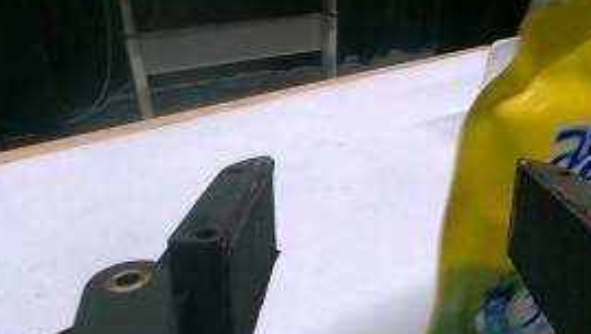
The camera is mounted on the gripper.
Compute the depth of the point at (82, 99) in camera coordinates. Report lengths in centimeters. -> Around 178.9 centimeters.
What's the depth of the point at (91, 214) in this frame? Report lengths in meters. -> Around 0.370 meters.
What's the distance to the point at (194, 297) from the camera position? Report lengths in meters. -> Around 0.074 meters.
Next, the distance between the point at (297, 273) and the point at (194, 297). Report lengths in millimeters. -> Around 242 millimeters.
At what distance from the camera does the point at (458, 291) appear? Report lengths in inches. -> Around 5.4 inches.
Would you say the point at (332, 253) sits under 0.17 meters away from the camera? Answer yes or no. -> No.
